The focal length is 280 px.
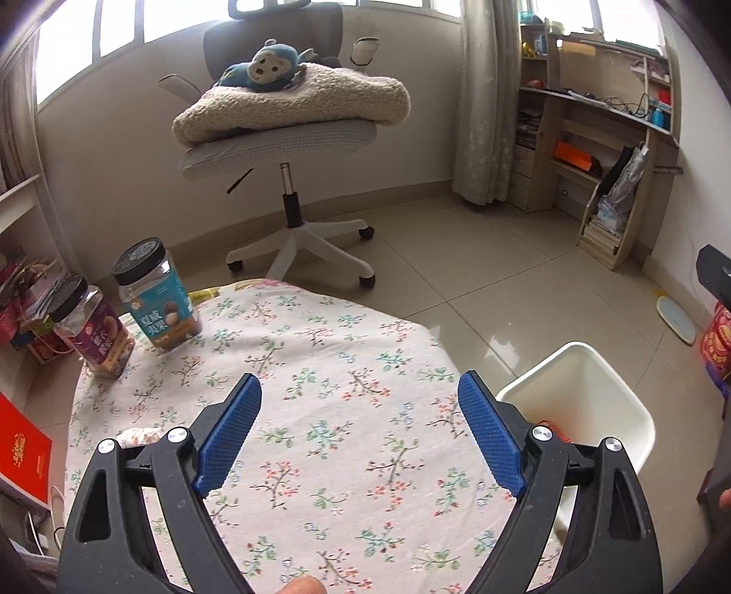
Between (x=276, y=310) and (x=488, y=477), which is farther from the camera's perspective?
(x=276, y=310)

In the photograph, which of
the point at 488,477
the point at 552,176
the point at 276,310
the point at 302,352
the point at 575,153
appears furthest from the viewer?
the point at 552,176

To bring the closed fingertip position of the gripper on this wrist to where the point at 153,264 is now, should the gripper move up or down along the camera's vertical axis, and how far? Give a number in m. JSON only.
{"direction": "up", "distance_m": 0.086}

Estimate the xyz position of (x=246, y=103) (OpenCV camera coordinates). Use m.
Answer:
(-0.236, -0.416, 0.446)

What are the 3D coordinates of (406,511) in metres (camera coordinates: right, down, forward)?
(0.044, 0.197, 0.210)

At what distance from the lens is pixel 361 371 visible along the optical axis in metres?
0.342

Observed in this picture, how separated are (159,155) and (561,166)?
194.1 centimetres

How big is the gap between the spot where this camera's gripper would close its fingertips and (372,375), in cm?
21.2

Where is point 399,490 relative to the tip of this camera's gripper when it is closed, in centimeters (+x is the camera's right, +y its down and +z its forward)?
(3.8, 14.7, 9.7)

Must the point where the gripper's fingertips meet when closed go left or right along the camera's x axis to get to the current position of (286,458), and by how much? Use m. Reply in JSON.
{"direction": "left", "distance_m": 0.078}

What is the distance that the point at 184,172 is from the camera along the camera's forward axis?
491 millimetres

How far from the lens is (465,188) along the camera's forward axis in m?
1.278

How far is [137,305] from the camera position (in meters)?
0.308

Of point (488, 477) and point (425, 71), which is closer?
point (488, 477)

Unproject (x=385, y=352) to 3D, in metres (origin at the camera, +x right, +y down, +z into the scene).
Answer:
(0.033, 0.065, 0.360)

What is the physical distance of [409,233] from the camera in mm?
1150

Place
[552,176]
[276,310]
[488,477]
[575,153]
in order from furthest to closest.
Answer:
[552,176]
[575,153]
[276,310]
[488,477]

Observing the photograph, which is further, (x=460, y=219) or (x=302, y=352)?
(x=460, y=219)

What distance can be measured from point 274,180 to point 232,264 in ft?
1.416

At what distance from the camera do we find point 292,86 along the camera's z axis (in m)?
0.518

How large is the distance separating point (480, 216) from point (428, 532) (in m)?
1.367

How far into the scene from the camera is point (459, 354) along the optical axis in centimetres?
67.4

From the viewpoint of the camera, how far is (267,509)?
0.214 metres

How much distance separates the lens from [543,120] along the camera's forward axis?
98.4 cm

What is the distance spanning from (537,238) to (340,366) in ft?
3.958

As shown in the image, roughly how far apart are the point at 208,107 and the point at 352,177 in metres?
0.900

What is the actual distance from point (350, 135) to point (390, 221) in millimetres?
714
